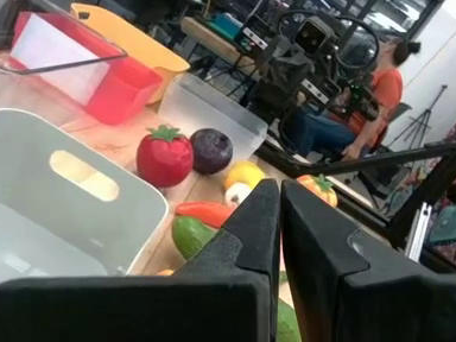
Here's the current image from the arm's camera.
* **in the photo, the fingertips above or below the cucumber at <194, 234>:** above
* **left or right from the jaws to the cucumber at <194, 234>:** left
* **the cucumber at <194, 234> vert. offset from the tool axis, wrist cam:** 15.1 cm down
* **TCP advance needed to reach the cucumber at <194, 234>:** 20.0 cm
